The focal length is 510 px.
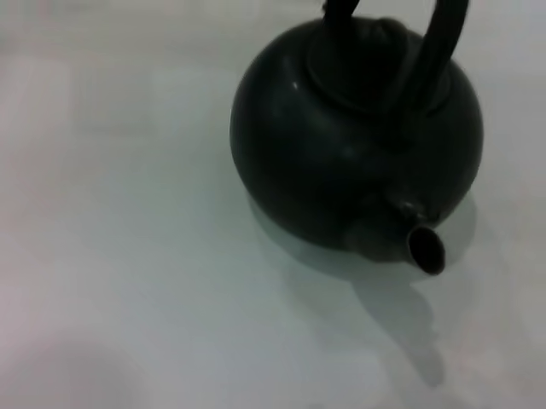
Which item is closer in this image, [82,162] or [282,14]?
[82,162]

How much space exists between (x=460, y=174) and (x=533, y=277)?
0.325 ft

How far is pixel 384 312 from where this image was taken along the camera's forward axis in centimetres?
26.2

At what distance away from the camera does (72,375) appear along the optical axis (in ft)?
0.739

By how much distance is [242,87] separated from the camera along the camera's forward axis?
0.254 metres

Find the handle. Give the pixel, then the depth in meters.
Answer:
(439,43), 0.180 meters

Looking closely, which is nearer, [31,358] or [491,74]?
[31,358]

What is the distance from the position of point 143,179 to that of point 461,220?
0.184 meters

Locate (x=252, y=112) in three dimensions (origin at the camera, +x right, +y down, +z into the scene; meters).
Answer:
(-0.012, -0.043, 0.238)

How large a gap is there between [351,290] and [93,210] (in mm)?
142

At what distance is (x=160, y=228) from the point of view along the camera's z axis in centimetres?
27.4

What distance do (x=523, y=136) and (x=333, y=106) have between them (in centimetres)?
19.6

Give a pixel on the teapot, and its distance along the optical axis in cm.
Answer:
(341, 145), 21.4 cm

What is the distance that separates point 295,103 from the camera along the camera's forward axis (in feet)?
0.731

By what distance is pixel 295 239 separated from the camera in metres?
0.281

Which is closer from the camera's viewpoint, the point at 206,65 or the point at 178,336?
the point at 178,336

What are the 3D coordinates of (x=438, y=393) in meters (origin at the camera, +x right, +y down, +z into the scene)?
(0.074, 0.087, 0.241)

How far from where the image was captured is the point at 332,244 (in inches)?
9.80

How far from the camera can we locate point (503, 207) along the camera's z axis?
313mm
